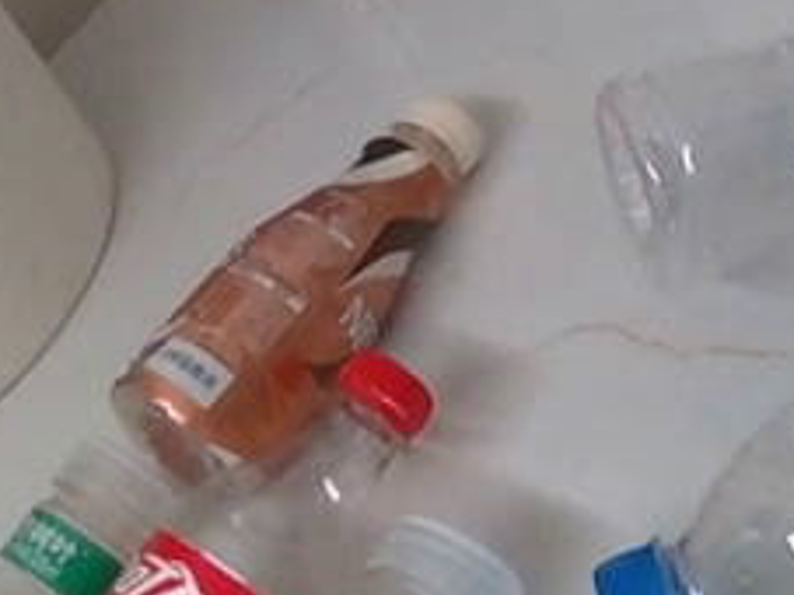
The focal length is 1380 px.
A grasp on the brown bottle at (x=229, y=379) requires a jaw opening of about 54mm.
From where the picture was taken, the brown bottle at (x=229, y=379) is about 425mm away.
